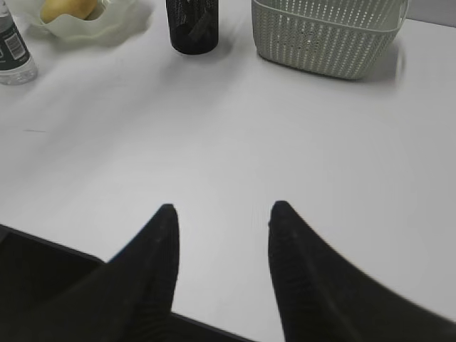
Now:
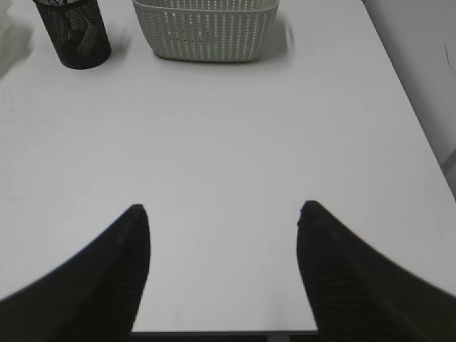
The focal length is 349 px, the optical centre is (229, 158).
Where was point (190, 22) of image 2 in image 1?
[302, 29]
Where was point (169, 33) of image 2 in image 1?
[278, 36]
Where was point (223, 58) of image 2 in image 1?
[325, 71]
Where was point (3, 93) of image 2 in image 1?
[115, 61]
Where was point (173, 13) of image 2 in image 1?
[288, 18]
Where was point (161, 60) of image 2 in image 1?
[263, 60]
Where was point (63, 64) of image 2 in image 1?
[172, 46]
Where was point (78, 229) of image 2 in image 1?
[150, 201]
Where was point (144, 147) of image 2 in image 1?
[226, 141]
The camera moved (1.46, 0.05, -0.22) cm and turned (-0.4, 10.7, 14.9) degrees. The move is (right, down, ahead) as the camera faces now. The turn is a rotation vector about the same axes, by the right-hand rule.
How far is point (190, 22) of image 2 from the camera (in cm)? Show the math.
Match in image 1: (302, 29)
Lens distortion: small
Corrected for the turn = (302, 29) rotated by (0.4, -10.7, -14.9) degrees = (201, 22)
Disparity in x = 201 - 190 = 11 px
Pixels from centre = 201 - 229 = -28 px
Depth = (focal length * move right - pixels from centre * move ahead) / disparity = (349 * 1.46 - (-28) * (-0.22)) / 11 = (509.54 - 6.16) / 11 = 503.38 / 11 = 45.8 cm
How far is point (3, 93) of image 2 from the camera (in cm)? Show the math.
Match in image 1: (115, 61)
Lens distortion: small
Corrected for the turn = (115, 61) rotated by (0.4, -10.7, -14.9) degrees = (13, 94)
Disparity in x = 13 - 3 = 10 px
Pixels from centre = 13 - 229 = -216 px
Depth = (focal length * move right - pixels from centre * move ahead) / disparity = (349 * 1.46 - (-216) * (-0.22)) / 10 = (509.54 - 47.52) / 10 = 462.02 / 10 = 46.2 cm
